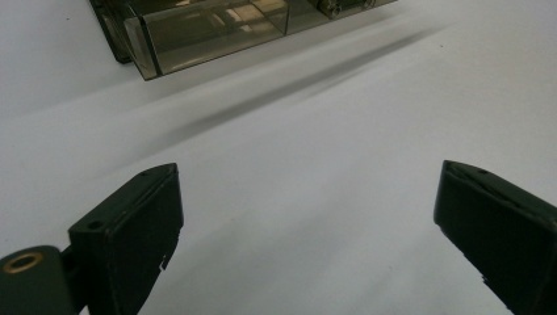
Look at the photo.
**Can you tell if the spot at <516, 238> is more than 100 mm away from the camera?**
no

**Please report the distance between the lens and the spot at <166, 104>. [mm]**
170 mm

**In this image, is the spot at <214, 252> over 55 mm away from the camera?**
yes

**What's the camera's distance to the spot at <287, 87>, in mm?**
187 mm

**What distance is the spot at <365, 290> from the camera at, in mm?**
117 mm

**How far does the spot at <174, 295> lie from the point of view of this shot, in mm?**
110 mm

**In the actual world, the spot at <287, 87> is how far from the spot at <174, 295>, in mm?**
134 mm

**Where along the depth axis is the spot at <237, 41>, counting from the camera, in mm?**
146 mm

